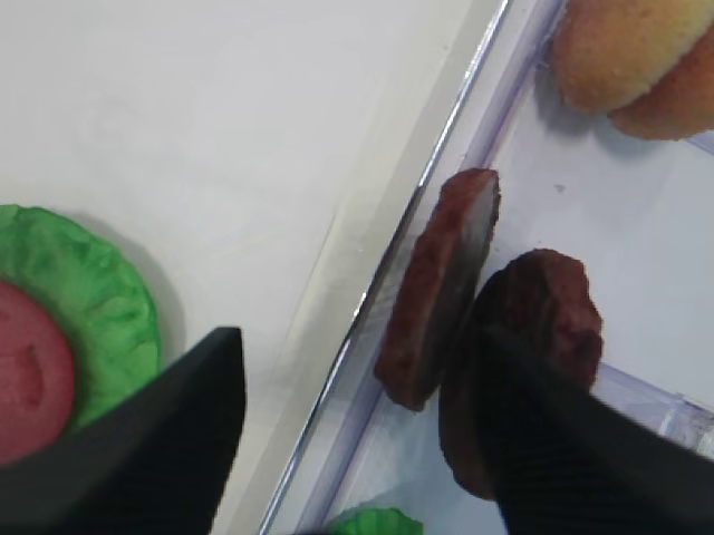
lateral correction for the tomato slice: left
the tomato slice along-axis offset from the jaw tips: 69 mm
